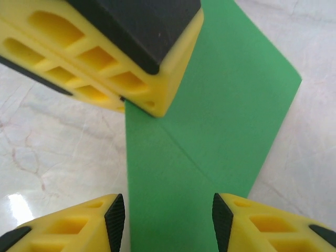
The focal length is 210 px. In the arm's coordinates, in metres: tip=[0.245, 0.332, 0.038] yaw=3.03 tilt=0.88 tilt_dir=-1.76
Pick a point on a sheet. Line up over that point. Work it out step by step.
Sheet: at (210, 132)
Spot straight below the gripper: (167, 205)
Offset right in the picture ≈ 0.026 m
Offset up in the picture ≈ 0.040 m
Picture right, in the arm's axes = (cos(yaw), sin(yaw)) = (cos(3.03), sin(3.03)) = (-0.994, 0.111)
Picture up, in the arm's axes = (-sin(yaw), cos(yaw)) = (-0.111, -0.994)
Move = offset right × picture right + offset up × picture up = 0.026 × (-0.994, 0.111) + 0.040 × (-0.111, -0.994) = (-0.030, -0.037) m
New position = tip + move = (0.245, 0.332) + (-0.030, -0.037) = (0.215, 0.295) m
Length of the move = √((-0.030)² + (-0.037)²) = 0.048 m
Already lined up (within 0.02 m)? 0.048 ≥ 0.02, so no
